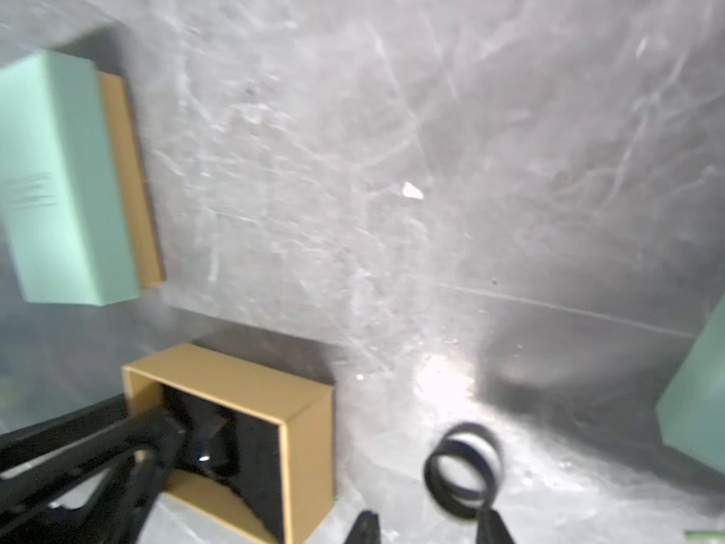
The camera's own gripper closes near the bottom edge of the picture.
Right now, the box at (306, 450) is 0.054 m from the gripper tips.
